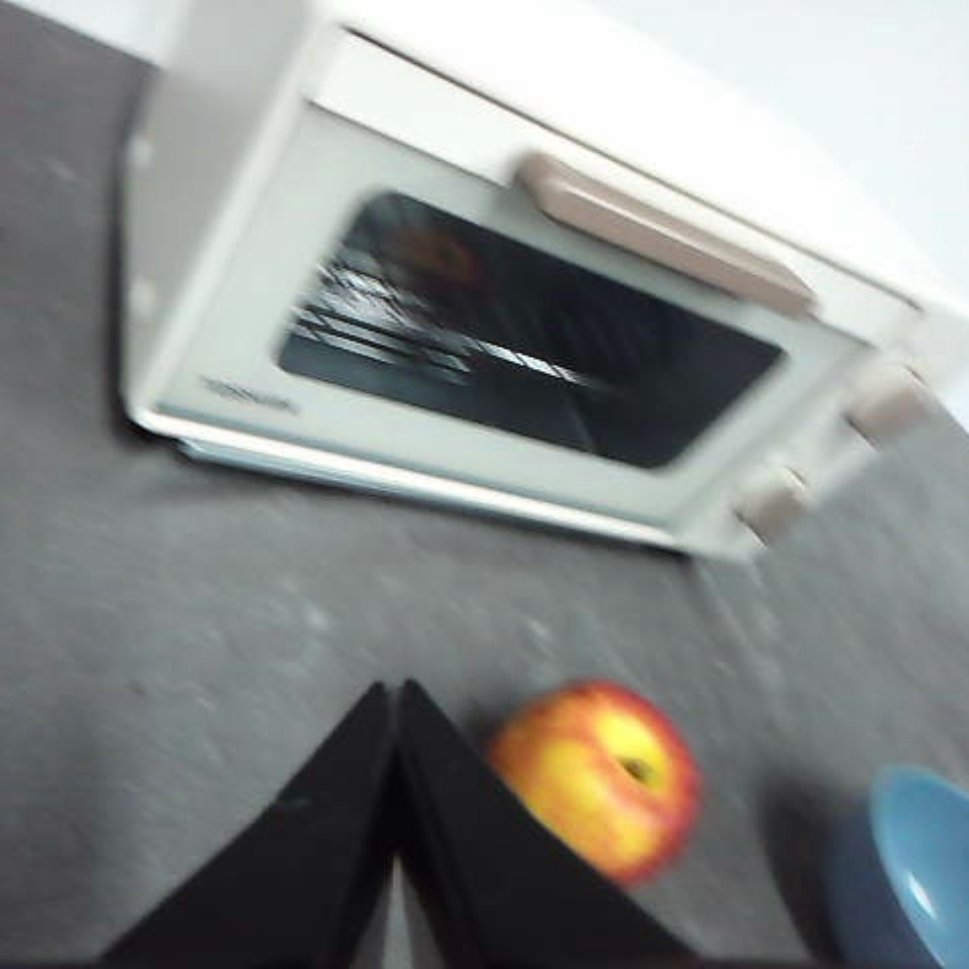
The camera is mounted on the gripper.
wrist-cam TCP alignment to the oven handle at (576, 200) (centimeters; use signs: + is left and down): [-5.7, -5.3]
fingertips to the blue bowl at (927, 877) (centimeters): 43.8
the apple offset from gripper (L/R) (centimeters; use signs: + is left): -7.0
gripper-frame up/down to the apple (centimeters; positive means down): 13.4
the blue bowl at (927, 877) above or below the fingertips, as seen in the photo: below
